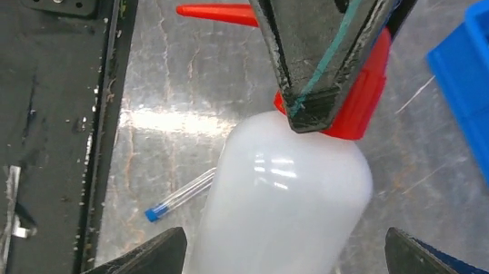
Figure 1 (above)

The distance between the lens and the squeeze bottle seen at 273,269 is 123 millimetres.
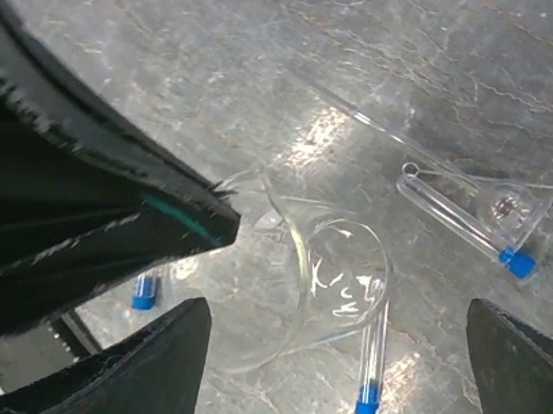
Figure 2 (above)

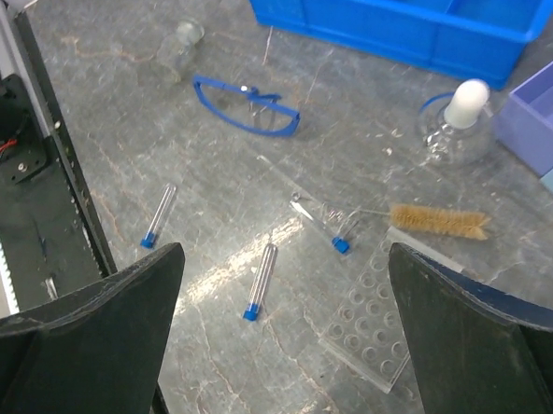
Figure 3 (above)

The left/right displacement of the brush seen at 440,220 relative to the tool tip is 153 millimetres to the right.
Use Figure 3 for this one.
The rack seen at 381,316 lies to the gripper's right.
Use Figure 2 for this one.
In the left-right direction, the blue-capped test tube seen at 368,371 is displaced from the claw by 17 millimetres to the right.
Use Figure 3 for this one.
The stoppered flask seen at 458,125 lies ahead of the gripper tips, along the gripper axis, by 195 millimetres.
